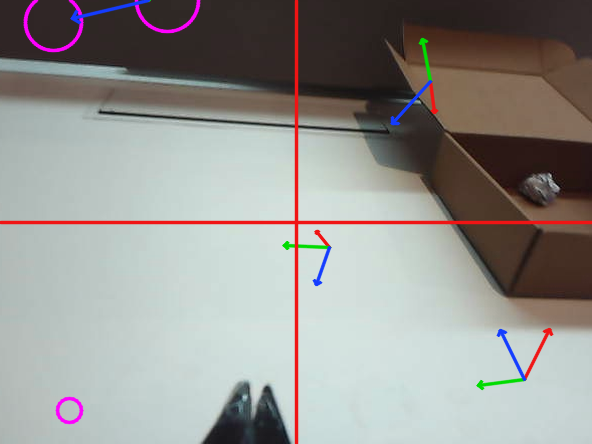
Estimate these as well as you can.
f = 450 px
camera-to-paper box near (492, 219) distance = 37 centimeters
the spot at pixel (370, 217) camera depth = 43 centimeters
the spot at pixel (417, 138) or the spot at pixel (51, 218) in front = the spot at pixel (51, 218)
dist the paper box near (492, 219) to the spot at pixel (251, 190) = 22 centimeters
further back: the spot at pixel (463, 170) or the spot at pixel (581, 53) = the spot at pixel (581, 53)
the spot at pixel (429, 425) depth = 25 centimeters
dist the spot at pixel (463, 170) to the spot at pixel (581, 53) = 46 centimeters
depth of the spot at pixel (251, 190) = 45 centimeters
